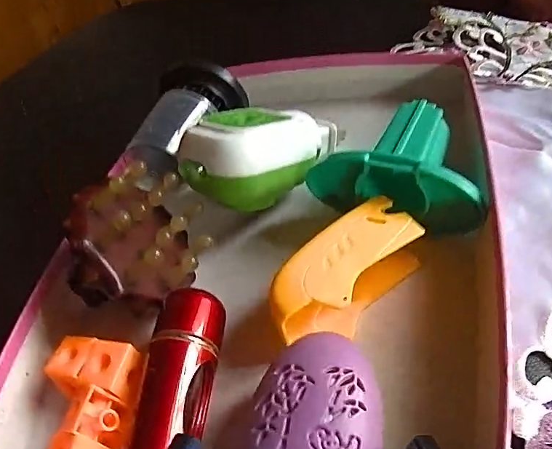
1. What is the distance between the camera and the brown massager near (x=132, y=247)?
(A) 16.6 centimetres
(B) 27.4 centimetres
A
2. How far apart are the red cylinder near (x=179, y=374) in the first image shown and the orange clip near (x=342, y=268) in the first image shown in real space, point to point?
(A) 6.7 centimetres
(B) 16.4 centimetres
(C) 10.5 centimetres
A
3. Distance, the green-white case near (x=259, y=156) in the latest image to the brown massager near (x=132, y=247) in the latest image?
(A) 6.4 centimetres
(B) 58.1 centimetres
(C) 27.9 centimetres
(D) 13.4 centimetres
A
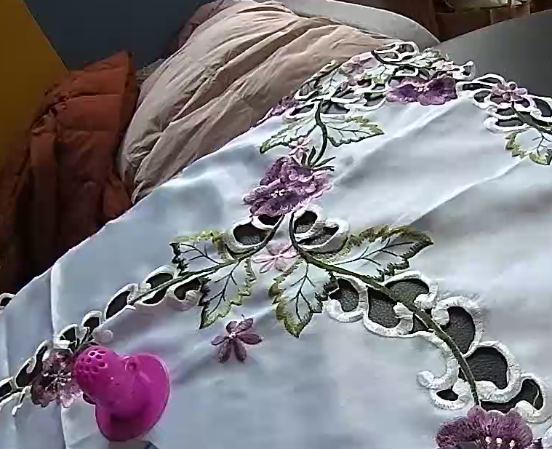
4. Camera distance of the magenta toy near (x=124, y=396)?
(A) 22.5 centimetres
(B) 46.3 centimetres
A
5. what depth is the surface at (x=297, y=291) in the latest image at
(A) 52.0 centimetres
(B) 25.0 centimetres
B
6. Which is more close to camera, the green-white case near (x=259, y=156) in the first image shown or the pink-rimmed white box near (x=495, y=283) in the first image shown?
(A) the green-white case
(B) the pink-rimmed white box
B
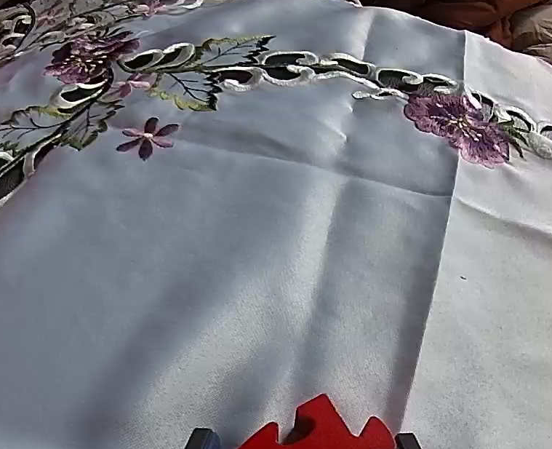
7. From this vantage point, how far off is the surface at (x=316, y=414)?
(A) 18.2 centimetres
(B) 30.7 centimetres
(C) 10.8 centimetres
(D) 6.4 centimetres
C
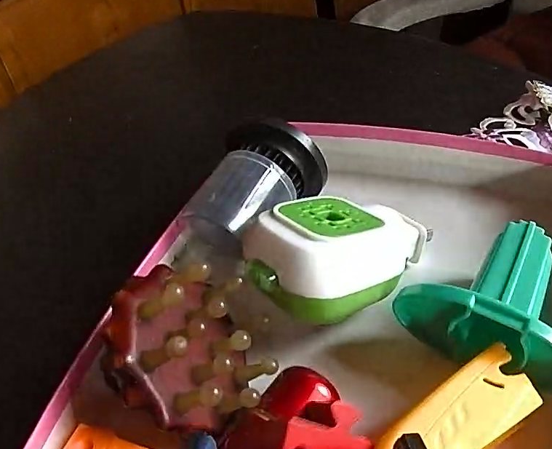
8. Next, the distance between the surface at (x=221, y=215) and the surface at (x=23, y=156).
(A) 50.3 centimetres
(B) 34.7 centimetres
B
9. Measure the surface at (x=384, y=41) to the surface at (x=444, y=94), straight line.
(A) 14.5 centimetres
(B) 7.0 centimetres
A
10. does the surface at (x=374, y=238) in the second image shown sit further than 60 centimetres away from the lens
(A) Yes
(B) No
B
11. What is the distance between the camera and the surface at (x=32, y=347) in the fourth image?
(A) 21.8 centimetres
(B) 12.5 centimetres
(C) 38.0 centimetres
A
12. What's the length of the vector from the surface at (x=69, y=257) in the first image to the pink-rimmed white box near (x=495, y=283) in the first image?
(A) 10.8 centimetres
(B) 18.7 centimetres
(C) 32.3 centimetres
B
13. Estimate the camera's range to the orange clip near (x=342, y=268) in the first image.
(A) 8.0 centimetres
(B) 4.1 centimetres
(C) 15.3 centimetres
C
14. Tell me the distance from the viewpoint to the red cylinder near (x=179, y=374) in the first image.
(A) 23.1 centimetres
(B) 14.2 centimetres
B
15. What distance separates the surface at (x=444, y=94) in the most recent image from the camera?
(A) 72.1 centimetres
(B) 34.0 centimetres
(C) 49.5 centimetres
B
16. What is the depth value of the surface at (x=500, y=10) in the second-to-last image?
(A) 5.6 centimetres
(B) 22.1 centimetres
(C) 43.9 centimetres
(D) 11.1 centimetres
C
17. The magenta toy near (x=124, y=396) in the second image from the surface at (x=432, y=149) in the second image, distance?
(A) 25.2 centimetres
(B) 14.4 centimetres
A
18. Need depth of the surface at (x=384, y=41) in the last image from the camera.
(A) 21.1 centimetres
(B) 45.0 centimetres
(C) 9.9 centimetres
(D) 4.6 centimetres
B
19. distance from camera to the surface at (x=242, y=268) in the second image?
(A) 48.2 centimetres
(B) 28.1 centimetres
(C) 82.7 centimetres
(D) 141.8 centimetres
B
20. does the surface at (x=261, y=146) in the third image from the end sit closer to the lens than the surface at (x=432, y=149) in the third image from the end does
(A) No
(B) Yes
A
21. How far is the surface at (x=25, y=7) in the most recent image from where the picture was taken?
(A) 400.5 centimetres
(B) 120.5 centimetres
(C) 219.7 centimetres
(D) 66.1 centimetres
D
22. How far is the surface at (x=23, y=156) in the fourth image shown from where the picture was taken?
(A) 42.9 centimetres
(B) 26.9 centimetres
A
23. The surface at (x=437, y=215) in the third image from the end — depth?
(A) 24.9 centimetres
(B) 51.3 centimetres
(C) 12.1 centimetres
A
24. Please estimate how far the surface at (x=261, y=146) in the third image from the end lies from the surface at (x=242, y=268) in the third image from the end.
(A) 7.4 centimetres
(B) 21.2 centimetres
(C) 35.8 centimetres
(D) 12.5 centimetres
D
